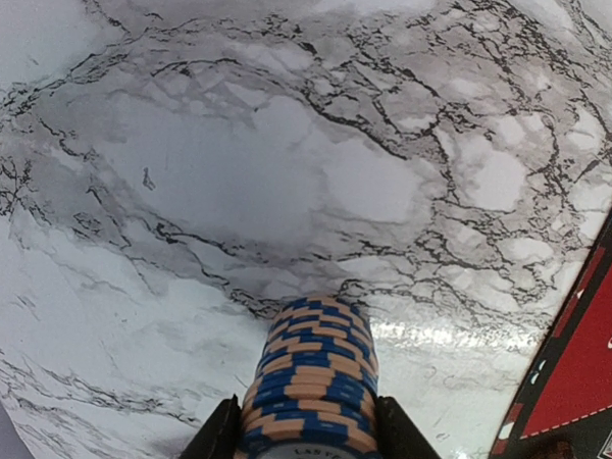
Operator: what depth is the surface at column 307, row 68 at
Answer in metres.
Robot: 0.098 metres.
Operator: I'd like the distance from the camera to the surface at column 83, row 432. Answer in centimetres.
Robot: 17.1 centimetres.
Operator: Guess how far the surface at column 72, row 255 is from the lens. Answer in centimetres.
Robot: 12.5 centimetres.
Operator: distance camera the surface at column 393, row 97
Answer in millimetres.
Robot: 99 millimetres.
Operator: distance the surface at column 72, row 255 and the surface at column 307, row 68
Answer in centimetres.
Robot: 12.0 centimetres.
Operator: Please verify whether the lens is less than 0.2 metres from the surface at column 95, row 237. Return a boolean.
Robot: True
